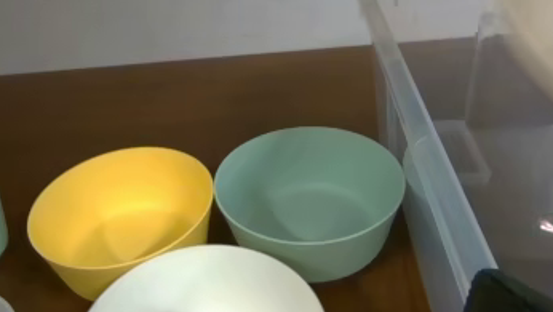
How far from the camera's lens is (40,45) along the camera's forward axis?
0.62m

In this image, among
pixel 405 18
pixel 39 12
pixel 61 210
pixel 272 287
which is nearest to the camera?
pixel 272 287

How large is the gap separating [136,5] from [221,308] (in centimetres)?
41.7

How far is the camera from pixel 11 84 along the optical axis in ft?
2.00

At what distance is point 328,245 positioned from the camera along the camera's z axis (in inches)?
11.39

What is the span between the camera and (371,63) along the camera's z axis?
570 mm

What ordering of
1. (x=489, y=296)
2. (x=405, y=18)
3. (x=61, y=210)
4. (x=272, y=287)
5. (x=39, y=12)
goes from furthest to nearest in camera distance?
(x=39, y=12) → (x=405, y=18) → (x=61, y=210) → (x=272, y=287) → (x=489, y=296)

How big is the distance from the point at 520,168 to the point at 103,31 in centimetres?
46.9

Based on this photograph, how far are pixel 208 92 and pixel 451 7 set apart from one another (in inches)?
10.21

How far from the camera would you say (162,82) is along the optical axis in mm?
577

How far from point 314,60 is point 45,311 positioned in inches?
15.39

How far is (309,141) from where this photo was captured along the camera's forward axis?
383mm

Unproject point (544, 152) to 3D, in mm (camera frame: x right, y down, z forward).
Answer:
(192, -3, 394)

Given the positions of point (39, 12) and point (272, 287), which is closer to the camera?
point (272, 287)

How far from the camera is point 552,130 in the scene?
0.41 meters

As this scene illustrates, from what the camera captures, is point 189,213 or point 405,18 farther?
point 405,18

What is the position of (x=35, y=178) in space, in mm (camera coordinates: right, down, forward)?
(-210, 20, 437)

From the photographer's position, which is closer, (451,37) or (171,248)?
(171,248)

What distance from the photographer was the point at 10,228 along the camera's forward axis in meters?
0.38

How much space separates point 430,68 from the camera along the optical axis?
418mm

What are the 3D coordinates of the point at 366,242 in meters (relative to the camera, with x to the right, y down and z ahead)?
(0.050, 0.048, 0.303)

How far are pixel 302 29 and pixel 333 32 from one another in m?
0.04

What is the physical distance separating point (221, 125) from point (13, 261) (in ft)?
0.71
